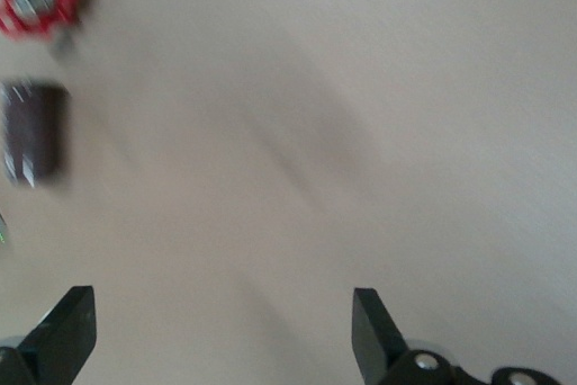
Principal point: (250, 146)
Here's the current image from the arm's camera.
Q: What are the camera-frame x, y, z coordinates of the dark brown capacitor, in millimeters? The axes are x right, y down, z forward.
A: (-131, -7, 263)
